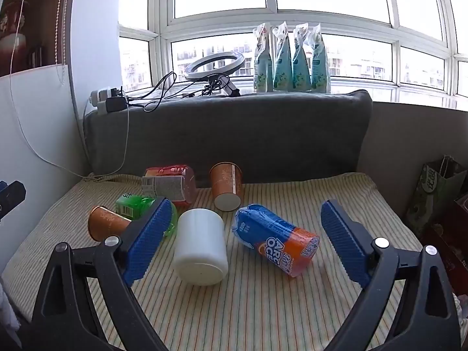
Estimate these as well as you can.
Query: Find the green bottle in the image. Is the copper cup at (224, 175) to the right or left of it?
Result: Right.
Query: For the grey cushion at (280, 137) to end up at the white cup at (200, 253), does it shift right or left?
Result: Left.
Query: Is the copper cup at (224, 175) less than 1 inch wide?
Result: No.
